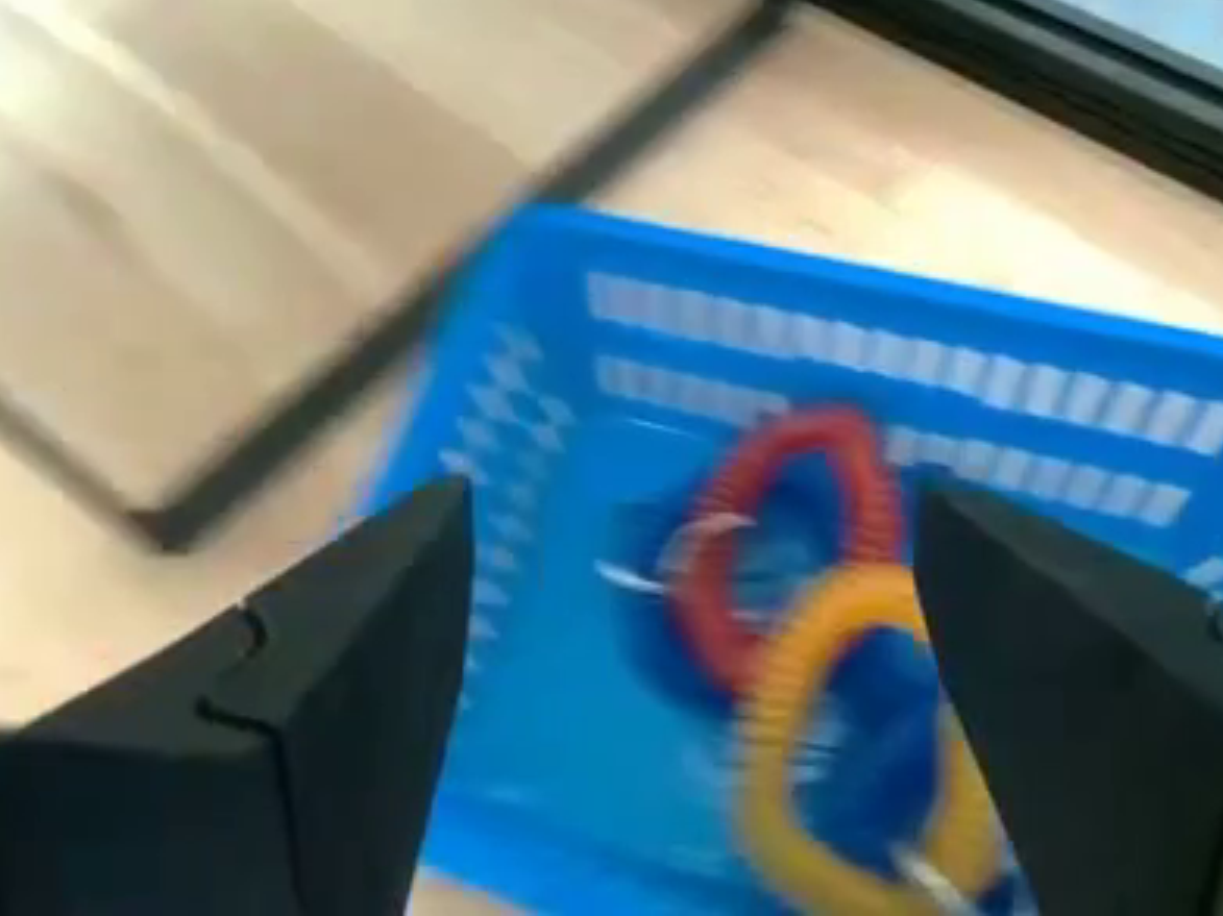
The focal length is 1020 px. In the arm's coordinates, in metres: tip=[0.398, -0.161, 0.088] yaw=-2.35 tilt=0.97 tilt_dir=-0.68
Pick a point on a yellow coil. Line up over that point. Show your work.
Yellow coil: at (849, 701)
Spot straight below the gripper: (734, 745)
Offset right in the picture ≈ 0.020 m
Offset up in the picture ≈ 0.003 m
Picture right, in the arm's axes = (cos(yaw), sin(yaw)) = (cos(-2.35), sin(-2.35)) = (-0.703, -0.711)
Picture up, in the arm's axes = (-sin(yaw), cos(yaw)) = (0.711, -0.703)
Move = offset right × picture right + offset up × picture up = 0.020 × (-0.703, -0.711) + 0.003 × (0.711, -0.703) = (-0.012, -0.016) m
Goal = tip + move = (0.398, -0.161) + (-0.012, -0.016) = (0.386, -0.177) m
Distance to move = √((-0.012)² + (-0.016)²) = 0.02000 m
Lined up before the move (within 0.02 m)? 0.02000 ≥ 0.02, so no
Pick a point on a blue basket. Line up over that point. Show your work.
Blue basket: at (927, 420)
Spot straight below the gripper: (734, 745)
Offset right in the picture ≈ 0.041 m
Offset up in the picture ≈ 0.054 m
Picture right, in the arm's axes = (cos(yaw), sin(yaw)) = (cos(-2.35), sin(-2.35)) = (-0.703, -0.711)
Picture up, in the arm's axes = (-sin(yaw), cos(yaw)) = (0.711, -0.703)
Move = offset right × picture right + offset up × picture up = 0.041 × (-0.703, -0.711) + 0.054 × (0.711, -0.703) = (0.010, -0.067) m
Goal = tip + move = (0.398, -0.161) + (0.010, -0.067) = (0.408, -0.228) m
Distance to move = √(0.010² + (-0.067)²) = 0.068 m
Lined up before the move (within 0.02 m)? 0.068 ≥ 0.02, so no
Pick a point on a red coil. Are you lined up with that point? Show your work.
Red coil: at (777, 526)
Spot straight below the gripper: (734, 745)
Offset right in the picture ≈ 0.011 m
Offset up in the picture ≈ 0.040 m
Picture right, in the arm's axes = (cos(yaw), sin(yaw)) = (cos(-2.35), sin(-2.35)) = (-0.703, -0.711)
Picture up, in the arm's axes = (-sin(yaw), cos(yaw)) = (0.711, -0.703)
Move = offset right × picture right + offset up × picture up = 0.011 × (-0.703, -0.711) + 0.040 × (0.711, -0.703) = (0.021, -0.036) m
Goal = tip + move = (0.398, -0.161) + (0.021, -0.036) = (0.419, -0.197) m
Distance to move = √(0.021² + (-0.036)²) = 0.042 m
Lined up (within 0.02 m)? 0.042 ≥ 0.02, so no
